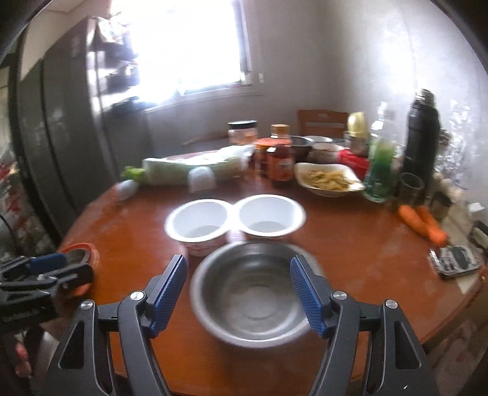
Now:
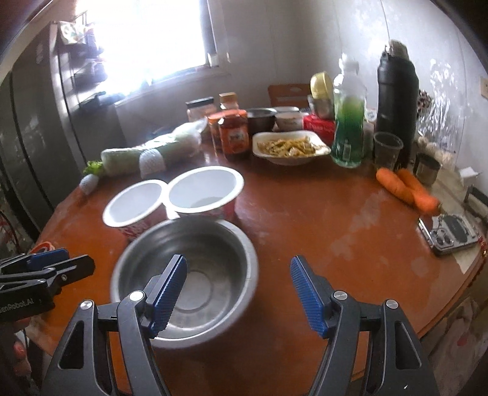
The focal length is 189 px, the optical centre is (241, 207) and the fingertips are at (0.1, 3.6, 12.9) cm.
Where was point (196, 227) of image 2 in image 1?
[267, 249]
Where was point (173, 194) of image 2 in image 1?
[242, 217]
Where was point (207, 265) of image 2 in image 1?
[273, 281]
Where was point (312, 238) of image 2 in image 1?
[350, 261]
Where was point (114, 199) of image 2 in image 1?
[174, 212]
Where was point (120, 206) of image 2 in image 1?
[184, 220]
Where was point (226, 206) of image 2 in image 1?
[290, 233]
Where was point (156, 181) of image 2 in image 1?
[218, 201]
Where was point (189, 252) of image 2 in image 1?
[257, 270]
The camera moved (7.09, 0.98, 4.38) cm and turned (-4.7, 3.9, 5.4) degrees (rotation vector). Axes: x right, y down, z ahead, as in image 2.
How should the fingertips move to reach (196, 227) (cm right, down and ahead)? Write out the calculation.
Same point in image 1: (267, 249)
Lens distortion: small
Without the rotation = (267, 249) rotated by (4.7, -3.9, -5.4) degrees = (257, 231)
Disparity in x = 257 - 196 = 61 px
Pixels from centre = 257 - 241 = 16 px
Depth = (focal length · move right - pixels from centre · move ahead) / disparity = (189 · 7.09 - 16 · 4.38) / 61 = (1340.01 - 70.08) / 61 = 1269.93 / 61 = 20.8 cm
Right of the camera = (x - centre x) · depth / focal length = (196 - 241) · 20.8 / 189 = -5.0 cm
Down from the camera = (y - centre y) · depth / focal length = (227 - 207) · 20.8 / 189 = 2.2 cm
From the fingertips = (right, down, depth) - fingertips = (-5.0, 2.2, 20.8) - (0.1, 3.6, 12.9) = (-5.1, -1.4, 7.9) cm
Would the fingertips close on that exact spot? no
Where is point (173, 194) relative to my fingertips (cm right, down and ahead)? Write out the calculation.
Same point in image 1: (242, 217)
Lens distortion: too large to triangulate
Estimated depth ≈ 25.1 cm
Right of the camera ≈ -9.5 cm
Down from the camera ≈ -1.8 cm
From the fingertips = (right, down, depth) - fingertips = (-9.5, -1.8, 25.1) - (0.1, 3.6, 12.9) = (-9.6, -5.4, 12.2) cm
Would the fingertips close on that exact spot? no
